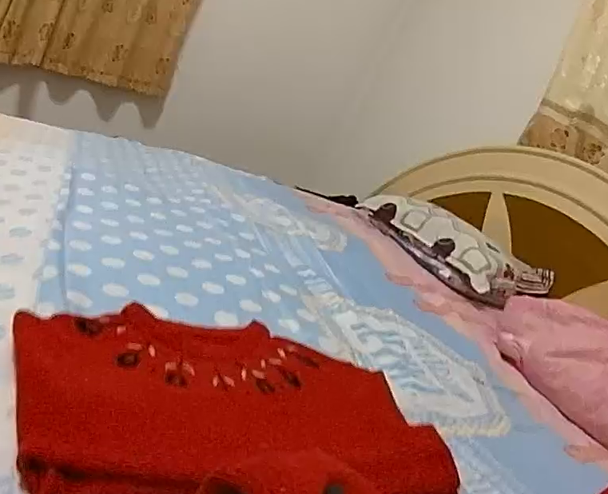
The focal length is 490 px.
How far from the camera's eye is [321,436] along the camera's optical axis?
1.379 ft

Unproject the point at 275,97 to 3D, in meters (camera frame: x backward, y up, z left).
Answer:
(-2.367, 0.756, 0.136)

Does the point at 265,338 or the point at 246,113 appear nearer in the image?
the point at 265,338

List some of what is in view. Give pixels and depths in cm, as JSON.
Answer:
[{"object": "red knit sweater", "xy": [177, 423], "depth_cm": 35.3}, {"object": "round headboard", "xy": [586, 207], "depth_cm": 133.9}, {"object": "patterned pillow", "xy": [458, 251], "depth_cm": 133.2}, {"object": "pink pillow", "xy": [602, 374], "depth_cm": 80.3}]

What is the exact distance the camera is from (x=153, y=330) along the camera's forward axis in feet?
1.55

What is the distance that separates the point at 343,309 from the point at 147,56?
1726mm

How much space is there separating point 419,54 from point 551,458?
2075 millimetres

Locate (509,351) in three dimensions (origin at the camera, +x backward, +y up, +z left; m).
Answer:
(-0.929, -0.196, -0.424)

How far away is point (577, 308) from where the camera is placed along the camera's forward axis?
37.49 inches

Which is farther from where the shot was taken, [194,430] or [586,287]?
[586,287]

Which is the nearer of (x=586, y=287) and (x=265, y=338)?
(x=265, y=338)

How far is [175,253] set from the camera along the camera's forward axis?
0.70 meters

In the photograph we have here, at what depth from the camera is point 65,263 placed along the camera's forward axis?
0.54 m

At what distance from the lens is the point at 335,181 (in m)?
2.54

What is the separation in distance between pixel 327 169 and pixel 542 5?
1.41 meters

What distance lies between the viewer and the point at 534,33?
5.515ft

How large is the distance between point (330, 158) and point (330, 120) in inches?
8.39

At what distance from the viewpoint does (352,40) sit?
7.825 feet
